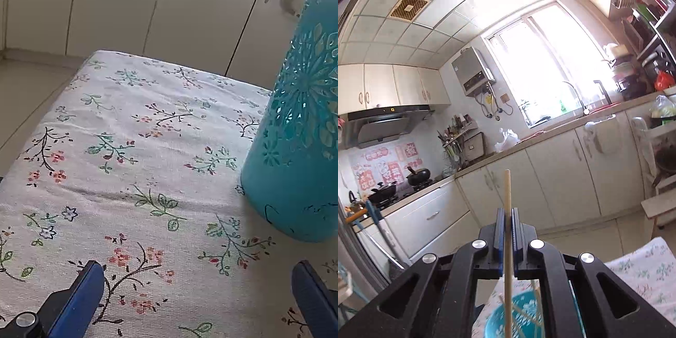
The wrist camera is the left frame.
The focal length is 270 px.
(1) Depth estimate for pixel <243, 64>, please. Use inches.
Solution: 43.1 in
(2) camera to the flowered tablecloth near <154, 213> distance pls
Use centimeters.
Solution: 17.0 cm
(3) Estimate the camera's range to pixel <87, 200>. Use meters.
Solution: 0.164 m
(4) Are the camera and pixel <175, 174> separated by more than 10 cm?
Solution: Yes
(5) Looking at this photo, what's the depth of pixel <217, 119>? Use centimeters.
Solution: 28.1 cm
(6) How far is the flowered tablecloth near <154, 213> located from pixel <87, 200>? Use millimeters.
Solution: 43 mm
